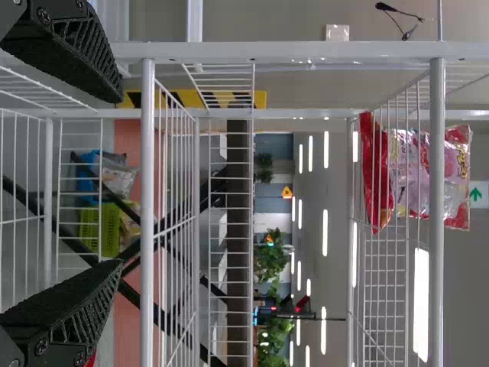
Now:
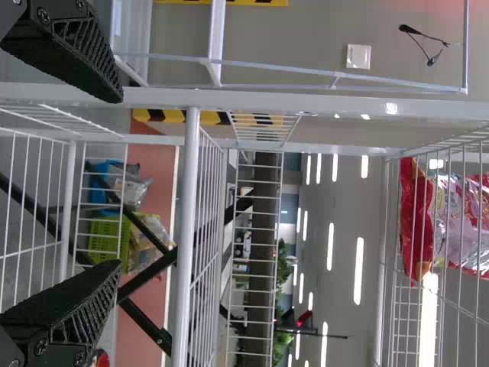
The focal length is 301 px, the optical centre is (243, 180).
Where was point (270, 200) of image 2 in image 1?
[243, 165]
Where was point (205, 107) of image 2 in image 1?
[159, 58]
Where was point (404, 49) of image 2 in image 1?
[383, 28]
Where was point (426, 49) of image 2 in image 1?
[401, 25]
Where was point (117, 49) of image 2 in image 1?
hidden
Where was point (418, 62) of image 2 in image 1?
[396, 40]
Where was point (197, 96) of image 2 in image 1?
[151, 48]
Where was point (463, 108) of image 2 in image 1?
[393, 46]
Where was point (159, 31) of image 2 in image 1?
[139, 22]
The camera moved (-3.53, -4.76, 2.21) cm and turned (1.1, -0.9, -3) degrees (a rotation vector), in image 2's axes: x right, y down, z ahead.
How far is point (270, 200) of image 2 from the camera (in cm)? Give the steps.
Same point in image 1: (243, 165)
Lens distortion: small
Without the rotation = (243, 165) rotated by (-1.1, 0.9, 3) degrees = (248, 171)
Disparity in y = 171 - 200 = -29 px
Pixels from centre = 171 - 180 = -9 px
Depth = (focal length · move down - pixels from centre · move ahead) / disparity = (301 · (-4.76) - (-9) · 2.21) / (-29) = (-1432.76 - (-19.89)) / (-29) = -1412.87 / (-29) = 48.7 cm
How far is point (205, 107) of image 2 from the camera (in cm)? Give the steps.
Same point in image 1: (159, 58)
Lens distortion: small
Without the rotation = (159, 58) rotated by (-1.1, 0.9, 3) degrees = (171, 61)
Disparity in y = 61 - 107 = -46 px
Pixels from centre = 61 - 180 = -119 px
Depth = (focal length · move down - pixels from centre · move ahead) / disparity = (301 · (-4.76) - (-119) · 2.21) / (-46) = (-1432.76 - (-262.99)) / (-46) = -1169.77 / (-46) = 25.4 cm
